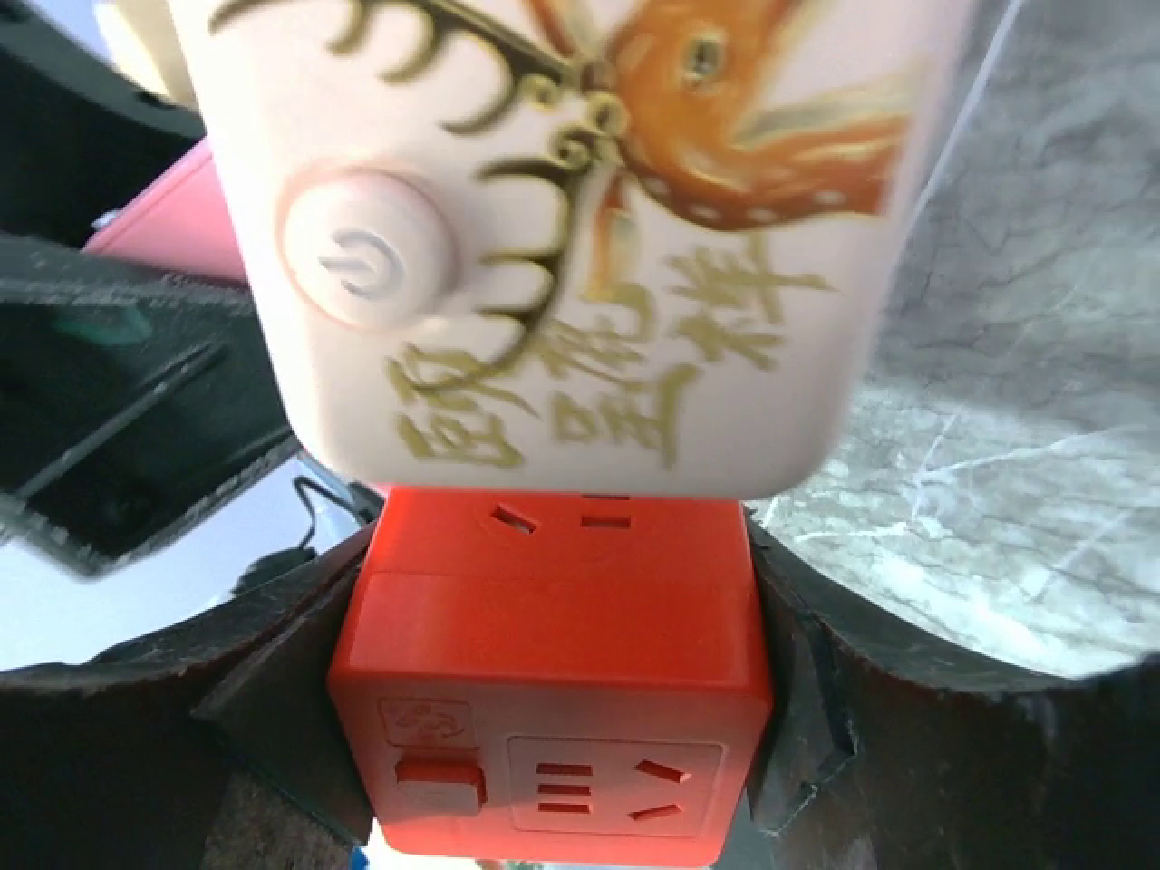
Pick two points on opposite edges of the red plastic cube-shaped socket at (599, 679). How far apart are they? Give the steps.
True span ~ 5.7 cm
Opposite edges: (331, 669), (771, 687)
Apparent span = sqrt((771 - 331)**2 + (687 - 669)**2) = 440 px
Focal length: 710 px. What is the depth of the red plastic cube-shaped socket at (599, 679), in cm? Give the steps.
Distance from the camera = focal length * true span / apparent span = 710 * 5.7 / 440 = 9.2 cm
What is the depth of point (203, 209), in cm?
11.9
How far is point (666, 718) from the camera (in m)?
0.09
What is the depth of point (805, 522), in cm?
24.1
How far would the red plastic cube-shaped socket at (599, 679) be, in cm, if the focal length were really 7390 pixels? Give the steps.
Distance from the camera = focal length * true span / apparent span = 7390 * 5.7 / 440 = 95.7 cm
